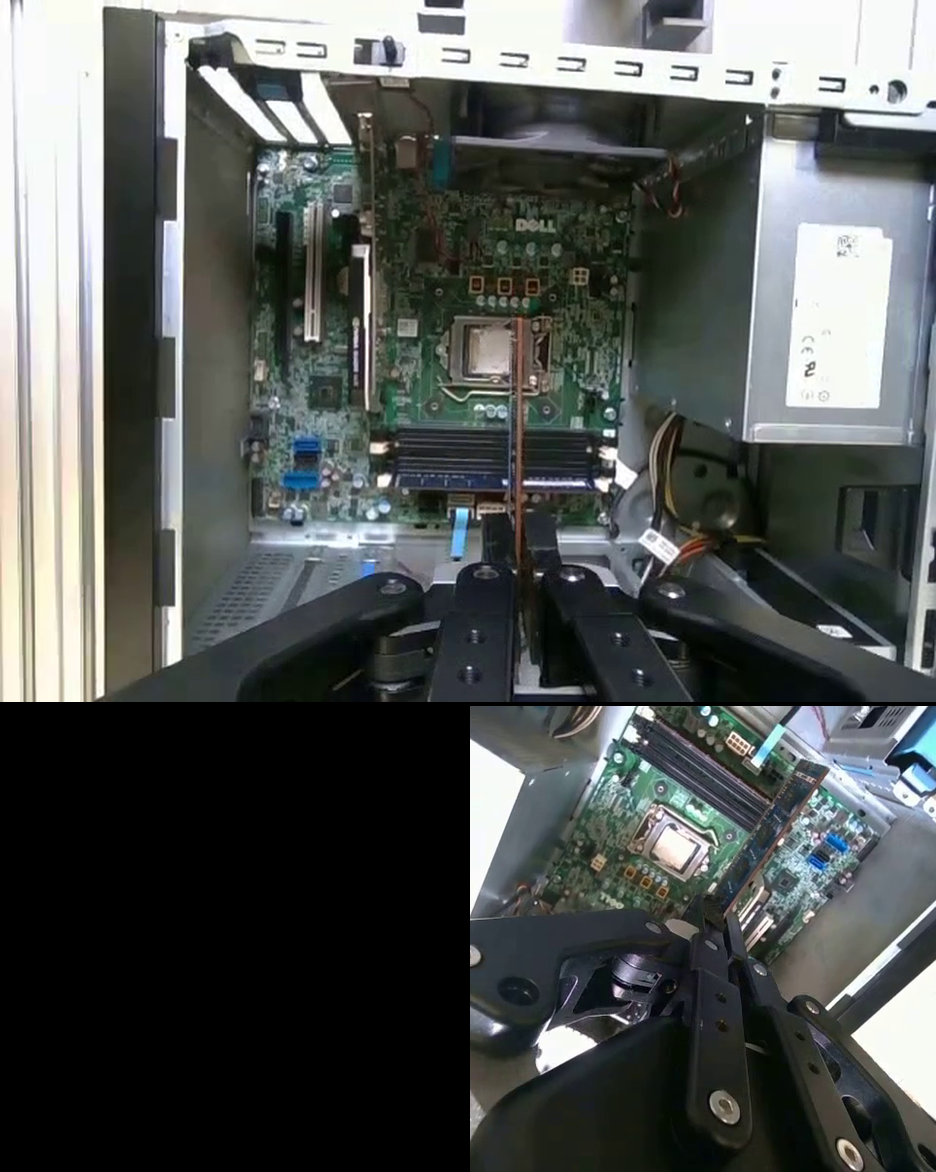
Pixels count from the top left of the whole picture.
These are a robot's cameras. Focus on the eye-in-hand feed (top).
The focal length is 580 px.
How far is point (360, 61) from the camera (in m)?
0.215
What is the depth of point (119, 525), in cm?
22.4
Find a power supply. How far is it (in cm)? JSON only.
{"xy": [835, 316], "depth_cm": 24.7}
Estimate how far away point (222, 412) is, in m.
0.333
